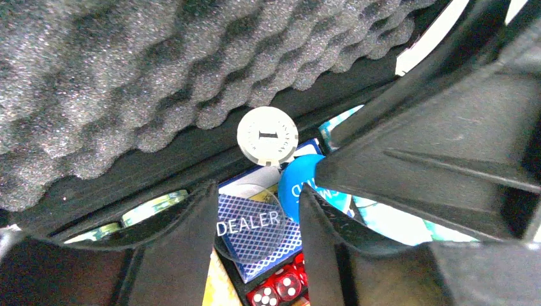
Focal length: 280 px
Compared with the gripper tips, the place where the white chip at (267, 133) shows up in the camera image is higher.
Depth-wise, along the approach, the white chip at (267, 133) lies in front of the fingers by 1.6 inches.
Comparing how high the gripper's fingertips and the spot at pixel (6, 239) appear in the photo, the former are higher.
